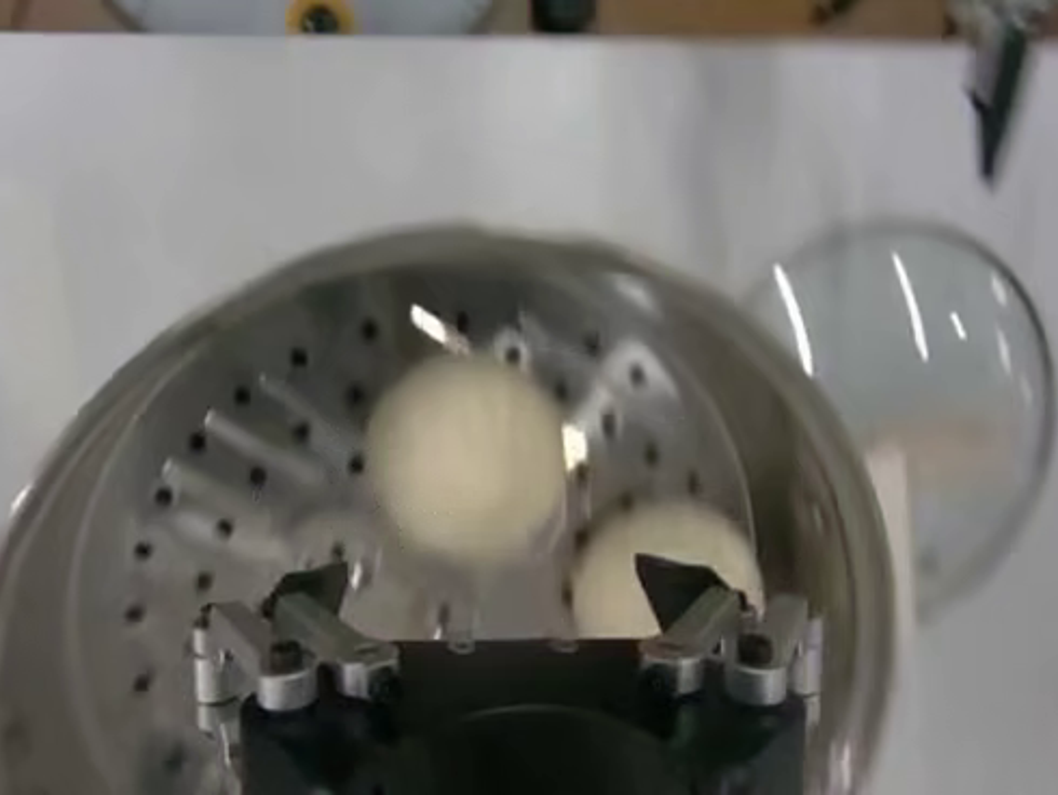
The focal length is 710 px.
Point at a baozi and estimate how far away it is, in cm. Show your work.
Position in the image: (465, 459)
Edges: (372, 470), (561, 453)
Apparent size = √((561 − 372)² + (470 − 453)²) = 190 px
True size ≈ 6.9 cm
Depth = focal length × true size ÷ apparent size = 710 × 6.9 ÷ 190 = 25.8 cm
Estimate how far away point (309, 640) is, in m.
0.16
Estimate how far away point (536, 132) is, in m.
0.42
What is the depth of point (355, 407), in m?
0.27
